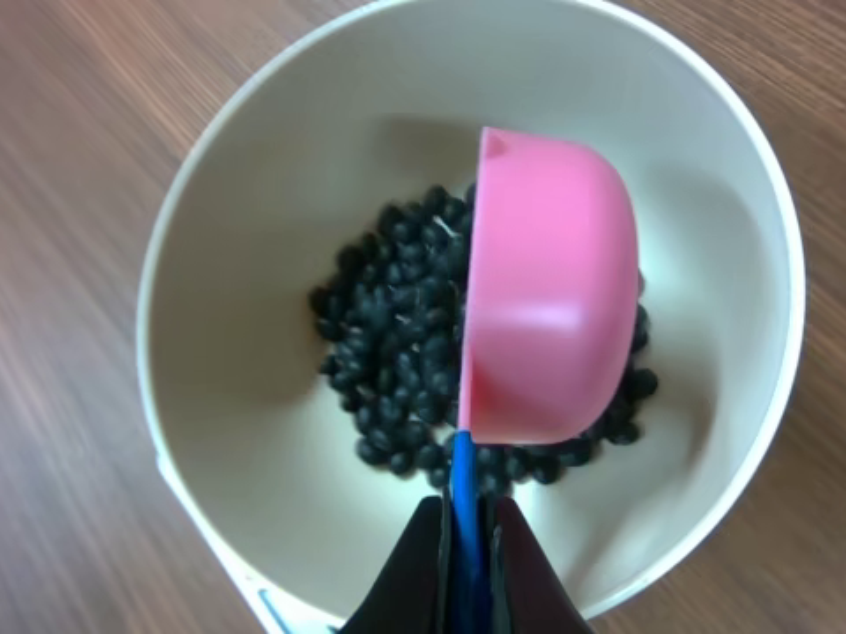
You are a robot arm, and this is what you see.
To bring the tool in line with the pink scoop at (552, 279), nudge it right.
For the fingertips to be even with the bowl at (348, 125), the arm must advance 5 inches.
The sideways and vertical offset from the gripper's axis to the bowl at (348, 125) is 2 inches left and 2 inches up.
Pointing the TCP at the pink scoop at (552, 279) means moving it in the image up.
